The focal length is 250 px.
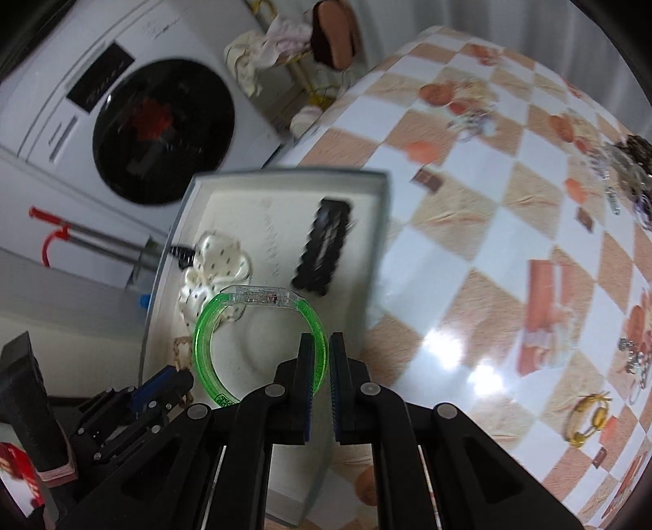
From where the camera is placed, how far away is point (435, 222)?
0.612 ft

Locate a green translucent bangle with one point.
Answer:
[204,338]

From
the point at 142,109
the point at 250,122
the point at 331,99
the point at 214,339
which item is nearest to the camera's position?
the point at 214,339

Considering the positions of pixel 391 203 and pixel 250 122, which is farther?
pixel 250 122

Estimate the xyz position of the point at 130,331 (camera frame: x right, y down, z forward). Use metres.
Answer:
(-0.569, 0.159, 0.587)

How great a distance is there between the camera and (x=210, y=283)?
0.19 metres

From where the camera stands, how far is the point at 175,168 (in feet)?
2.19

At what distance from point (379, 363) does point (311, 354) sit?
9.2 centimetres

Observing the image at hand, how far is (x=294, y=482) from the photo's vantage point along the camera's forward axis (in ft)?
0.55

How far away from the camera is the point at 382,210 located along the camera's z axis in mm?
182

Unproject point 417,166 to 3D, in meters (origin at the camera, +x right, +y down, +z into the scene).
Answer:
(0.090, -0.103, 0.201)

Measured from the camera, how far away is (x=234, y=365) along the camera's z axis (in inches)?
8.14

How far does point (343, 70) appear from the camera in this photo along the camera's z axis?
543 mm

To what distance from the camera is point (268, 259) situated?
0.22 meters

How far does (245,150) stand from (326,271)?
2.894 feet

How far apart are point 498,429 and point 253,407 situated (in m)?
0.19

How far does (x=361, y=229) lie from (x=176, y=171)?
0.76m

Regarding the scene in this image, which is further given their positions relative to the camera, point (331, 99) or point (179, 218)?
point (331, 99)
